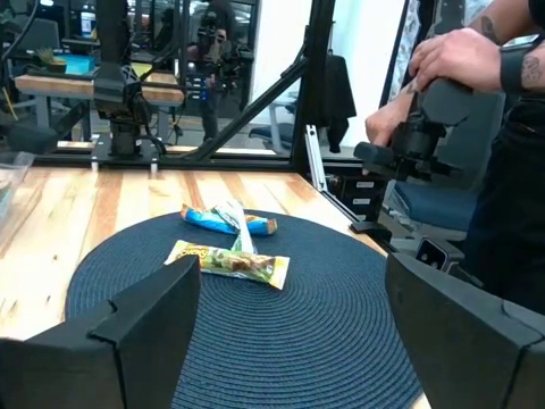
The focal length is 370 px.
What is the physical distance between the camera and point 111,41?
0.602m

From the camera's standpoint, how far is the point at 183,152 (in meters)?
0.785

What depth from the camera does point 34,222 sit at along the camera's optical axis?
1.536 feet

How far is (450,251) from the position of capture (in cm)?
43.8

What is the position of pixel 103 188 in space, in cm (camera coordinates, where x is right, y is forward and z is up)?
(-28.1, 60.4, 2.7)

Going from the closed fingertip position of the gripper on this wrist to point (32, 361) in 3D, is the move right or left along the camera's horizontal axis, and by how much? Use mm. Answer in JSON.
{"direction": "left", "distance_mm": 34}

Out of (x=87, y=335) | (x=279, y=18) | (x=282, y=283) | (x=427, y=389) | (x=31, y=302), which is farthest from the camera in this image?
(x=279, y=18)

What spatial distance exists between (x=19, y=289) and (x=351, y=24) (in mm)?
3547

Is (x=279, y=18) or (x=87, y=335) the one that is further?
(x=279, y=18)

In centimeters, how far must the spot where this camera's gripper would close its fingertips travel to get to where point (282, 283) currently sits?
29.7

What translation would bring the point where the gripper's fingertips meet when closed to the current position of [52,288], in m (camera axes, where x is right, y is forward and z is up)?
(-0.224, 0.244, -0.062)

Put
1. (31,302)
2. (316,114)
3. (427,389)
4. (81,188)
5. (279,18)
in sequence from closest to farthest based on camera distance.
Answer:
(427,389) < (31,302) < (81,188) < (316,114) < (279,18)

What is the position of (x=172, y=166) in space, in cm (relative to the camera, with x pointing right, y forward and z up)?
(-20.5, 74.3, 7.7)

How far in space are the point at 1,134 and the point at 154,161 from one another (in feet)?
1.025

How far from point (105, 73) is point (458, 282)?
0.671 metres

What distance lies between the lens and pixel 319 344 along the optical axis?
330 millimetres

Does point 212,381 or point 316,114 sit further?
point 316,114

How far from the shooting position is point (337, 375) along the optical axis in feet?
0.983

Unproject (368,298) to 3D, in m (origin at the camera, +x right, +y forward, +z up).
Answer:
(0.106, 0.407, -0.103)

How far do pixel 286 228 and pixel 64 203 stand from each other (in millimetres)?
330

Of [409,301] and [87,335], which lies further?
[409,301]

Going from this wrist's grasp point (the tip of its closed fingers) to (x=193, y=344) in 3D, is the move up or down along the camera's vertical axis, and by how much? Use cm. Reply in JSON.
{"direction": "down", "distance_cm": 9.9}

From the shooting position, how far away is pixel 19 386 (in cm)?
3.7

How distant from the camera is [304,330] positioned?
0.345m

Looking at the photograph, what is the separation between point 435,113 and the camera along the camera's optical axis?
443 millimetres

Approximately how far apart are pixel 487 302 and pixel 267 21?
3406 mm

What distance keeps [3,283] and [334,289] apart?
1.113ft
